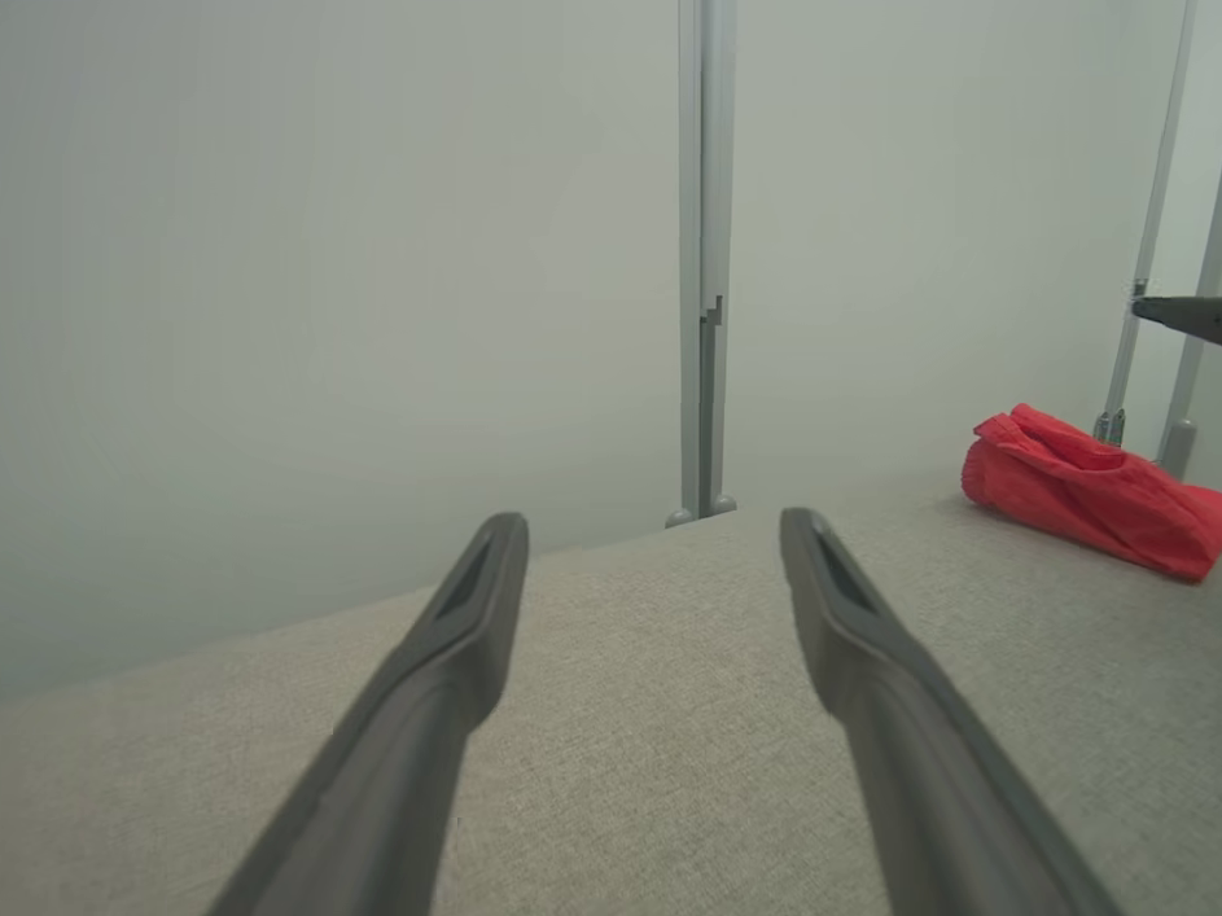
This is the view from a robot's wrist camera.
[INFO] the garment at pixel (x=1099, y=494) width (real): 64 mm.
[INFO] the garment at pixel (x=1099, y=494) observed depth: 382 mm.
